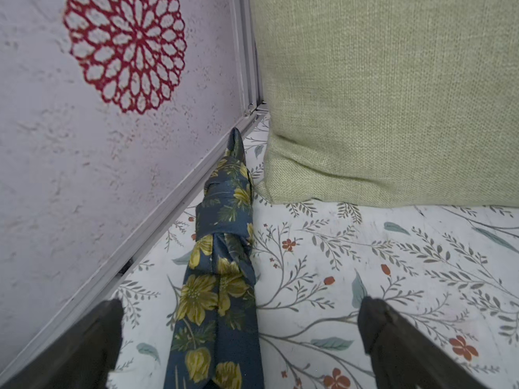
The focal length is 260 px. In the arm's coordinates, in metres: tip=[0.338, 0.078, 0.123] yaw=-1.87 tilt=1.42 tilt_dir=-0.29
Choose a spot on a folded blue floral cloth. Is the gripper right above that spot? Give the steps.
Folded blue floral cloth: at (220, 277)
Where the gripper would land: below the picture
Offset right in the picture ~ -0.034 m
Offset up in the picture ~ 0.085 m
Picture right, in the arm's axes = (cos(yaw), sin(yaw)) = (cos(-1.87), sin(-1.87)) = (-0.295, -0.956)
Picture up, in the arm's axes = (-sin(yaw), cos(yaw)) = (0.956, -0.295)
Move = offset right * picture right + offset up * picture up = -0.034 * (-0.295, -0.956) + 0.085 * (0.956, -0.295) = (0.091, 0.007) m
New position = tip + move = (0.338, 0.078) + (0.091, 0.007) = (0.429, 0.085) m
Length of the move = sqrt(0.091**2 + 0.007**2) = 0.091 m
Lined up (within 0.02 m)? 0.091 >= 0.02, so no
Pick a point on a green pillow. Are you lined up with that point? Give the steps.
Green pillow: at (440, 66)
Where the gripper would land: below the picture
Offset right in the picture ~ 0.131 m
Offset up in the picture ~ 0.127 m
Picture right, in the arm's axes = (cos(yaw), sin(yaw)) = (cos(-1.87), sin(-1.87)) = (-0.295, -0.956)
Picture up, in the arm's axes = (-sin(yaw), cos(yaw)) = (0.956, -0.295)
Move = offset right * picture right + offset up * picture up = 0.131 * (-0.295, -0.956) + 0.127 * (0.956, -0.295) = (0.083, -0.163) m
New position = tip + move = (0.338, 0.078) + (0.083, -0.163) = (0.421, -0.085) m
Length of the move = sqrt(0.083**2 + (-0.163)**2) = 0.183 m
Lined up (within 0.02 m)? 0.183 >= 0.02, so no
